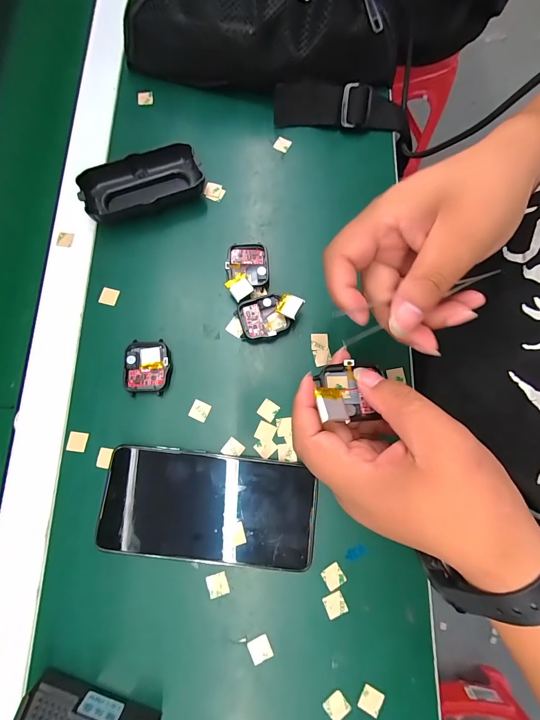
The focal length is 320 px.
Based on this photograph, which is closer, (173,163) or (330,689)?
(330,689)

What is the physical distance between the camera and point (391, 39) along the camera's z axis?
0.325 meters

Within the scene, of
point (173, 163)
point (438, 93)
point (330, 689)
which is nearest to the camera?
point (330, 689)

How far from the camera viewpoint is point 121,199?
1.047 feet

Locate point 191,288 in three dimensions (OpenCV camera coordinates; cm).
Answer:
(-7.5, -6.8, 30.7)

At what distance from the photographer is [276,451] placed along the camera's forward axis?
0.890ft

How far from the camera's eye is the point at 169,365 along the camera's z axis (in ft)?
0.902

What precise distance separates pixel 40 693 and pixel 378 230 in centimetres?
37.6

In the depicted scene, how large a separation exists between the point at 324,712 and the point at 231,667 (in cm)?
7.4

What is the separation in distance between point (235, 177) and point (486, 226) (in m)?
0.250

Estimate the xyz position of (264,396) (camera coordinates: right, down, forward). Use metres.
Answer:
(-0.005, 0.032, 0.283)

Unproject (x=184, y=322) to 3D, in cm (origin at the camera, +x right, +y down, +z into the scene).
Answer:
(-7.8, -3.5, 29.7)

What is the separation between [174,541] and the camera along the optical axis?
24.3 cm

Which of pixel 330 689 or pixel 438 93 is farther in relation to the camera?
pixel 438 93

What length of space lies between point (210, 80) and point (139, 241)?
19.4 cm

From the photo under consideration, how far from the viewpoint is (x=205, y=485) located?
25.3cm

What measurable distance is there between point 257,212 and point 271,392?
178mm

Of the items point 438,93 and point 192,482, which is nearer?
point 192,482

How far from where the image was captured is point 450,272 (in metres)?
0.177

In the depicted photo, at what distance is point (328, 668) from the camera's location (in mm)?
239

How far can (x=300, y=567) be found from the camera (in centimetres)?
24.4

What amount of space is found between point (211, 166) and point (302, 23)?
14.7 centimetres

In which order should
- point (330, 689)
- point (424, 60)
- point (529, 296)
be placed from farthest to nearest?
point (424, 60) → point (330, 689) → point (529, 296)
